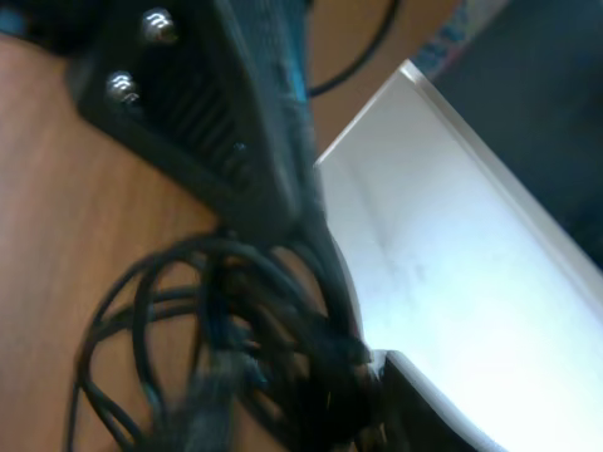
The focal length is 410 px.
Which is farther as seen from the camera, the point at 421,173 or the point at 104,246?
the point at 421,173

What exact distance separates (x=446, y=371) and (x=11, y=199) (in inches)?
25.63

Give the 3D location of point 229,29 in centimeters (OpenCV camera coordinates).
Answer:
(-1.7, -4.6, 9.5)

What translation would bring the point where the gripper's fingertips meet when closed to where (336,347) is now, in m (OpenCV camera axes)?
(0.007, -0.003, 0.012)

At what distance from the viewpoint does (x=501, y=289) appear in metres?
0.599

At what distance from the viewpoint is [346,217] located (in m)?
0.966

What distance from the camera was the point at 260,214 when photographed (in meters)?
0.102

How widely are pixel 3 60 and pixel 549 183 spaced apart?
143.5 centimetres

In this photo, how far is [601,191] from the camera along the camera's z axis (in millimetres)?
1343

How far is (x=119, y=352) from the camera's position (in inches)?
18.66

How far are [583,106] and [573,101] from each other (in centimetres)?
4.4

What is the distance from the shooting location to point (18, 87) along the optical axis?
2.149 ft

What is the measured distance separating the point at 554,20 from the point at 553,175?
497 millimetres

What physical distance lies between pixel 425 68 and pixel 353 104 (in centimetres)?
19.5

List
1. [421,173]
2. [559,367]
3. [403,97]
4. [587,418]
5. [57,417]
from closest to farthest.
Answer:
1. [57,417]
2. [587,418]
3. [559,367]
4. [421,173]
5. [403,97]

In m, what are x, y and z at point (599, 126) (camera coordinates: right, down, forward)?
(0.874, -0.293, 1.162)

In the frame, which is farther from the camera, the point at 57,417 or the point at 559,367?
the point at 559,367

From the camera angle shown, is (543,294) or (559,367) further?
(543,294)

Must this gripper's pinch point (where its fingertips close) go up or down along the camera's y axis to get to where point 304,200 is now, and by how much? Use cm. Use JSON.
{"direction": "up", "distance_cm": 4.1}

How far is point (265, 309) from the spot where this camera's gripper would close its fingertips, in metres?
0.030

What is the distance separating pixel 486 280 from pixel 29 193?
661 mm

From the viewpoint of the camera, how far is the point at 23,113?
62.4 centimetres

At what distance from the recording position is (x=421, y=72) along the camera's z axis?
3.258 feet

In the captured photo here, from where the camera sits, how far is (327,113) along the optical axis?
1040mm

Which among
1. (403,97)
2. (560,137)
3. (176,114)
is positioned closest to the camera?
(176,114)

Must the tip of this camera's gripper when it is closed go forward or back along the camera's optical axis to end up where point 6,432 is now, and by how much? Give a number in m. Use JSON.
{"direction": "forward", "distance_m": 0.268}

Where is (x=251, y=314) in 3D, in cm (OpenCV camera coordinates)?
(-1.5, 2.7, 12.3)
